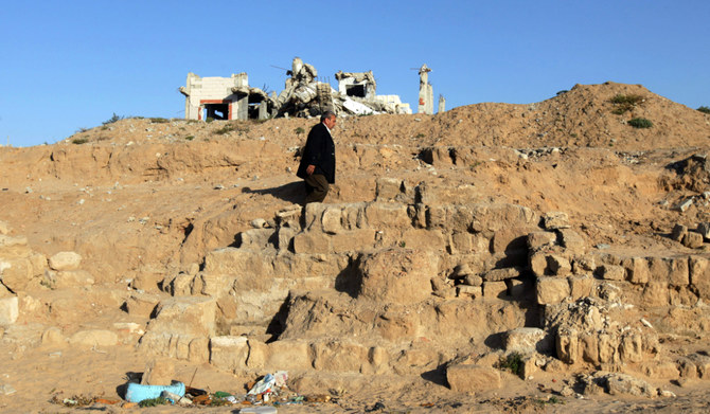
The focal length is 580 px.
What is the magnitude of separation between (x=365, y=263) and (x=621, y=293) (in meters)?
2.76

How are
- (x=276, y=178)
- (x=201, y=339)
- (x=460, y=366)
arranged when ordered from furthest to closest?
(x=276, y=178), (x=201, y=339), (x=460, y=366)

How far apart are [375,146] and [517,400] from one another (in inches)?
235

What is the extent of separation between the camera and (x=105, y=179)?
37.6 ft

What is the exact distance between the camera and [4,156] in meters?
11.8

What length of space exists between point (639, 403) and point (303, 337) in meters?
3.30

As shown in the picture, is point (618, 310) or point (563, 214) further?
point (563, 214)

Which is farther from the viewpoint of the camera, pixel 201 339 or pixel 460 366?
pixel 201 339

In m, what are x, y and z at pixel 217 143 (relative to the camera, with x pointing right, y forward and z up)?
(-2.70, 11.35, 1.25)

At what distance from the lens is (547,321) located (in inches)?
229

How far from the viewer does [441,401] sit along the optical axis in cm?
517

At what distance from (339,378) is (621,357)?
2709 millimetres

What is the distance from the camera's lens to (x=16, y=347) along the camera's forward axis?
6.13 metres

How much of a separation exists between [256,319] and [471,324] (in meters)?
2.62

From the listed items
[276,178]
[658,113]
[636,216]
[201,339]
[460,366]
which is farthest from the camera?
[658,113]

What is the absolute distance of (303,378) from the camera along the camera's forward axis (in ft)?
19.1

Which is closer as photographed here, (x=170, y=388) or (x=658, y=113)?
(x=170, y=388)

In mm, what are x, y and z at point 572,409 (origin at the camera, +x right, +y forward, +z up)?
(1785, 4734, -1659)

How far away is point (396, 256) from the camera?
649cm

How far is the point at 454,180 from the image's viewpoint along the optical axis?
7.84m

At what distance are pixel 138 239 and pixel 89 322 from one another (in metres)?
1.59

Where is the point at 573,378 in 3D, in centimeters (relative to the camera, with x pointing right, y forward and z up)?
(202, 534, -159)

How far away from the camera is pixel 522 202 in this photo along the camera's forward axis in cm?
788
